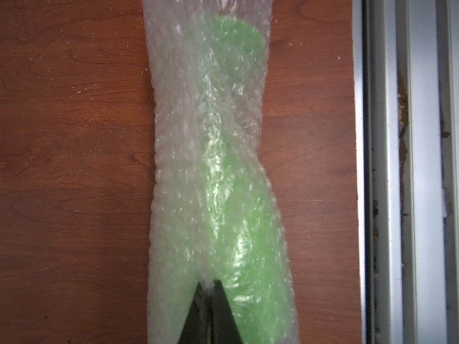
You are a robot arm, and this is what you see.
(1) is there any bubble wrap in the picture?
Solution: yes, there's a long piece of bubble wrap in view.
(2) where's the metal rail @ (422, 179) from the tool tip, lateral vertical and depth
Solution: Looks like 17.1 centimetres to the right, 1.5 centimetres up and 7.6 centimetres forward.
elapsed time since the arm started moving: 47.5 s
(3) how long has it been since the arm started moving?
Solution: 47.5 seconds
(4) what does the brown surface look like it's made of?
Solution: it looks like it's made of wood, or something with a wood-grain finish.
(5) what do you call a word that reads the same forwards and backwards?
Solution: a palindrome
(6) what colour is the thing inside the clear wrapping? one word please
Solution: green
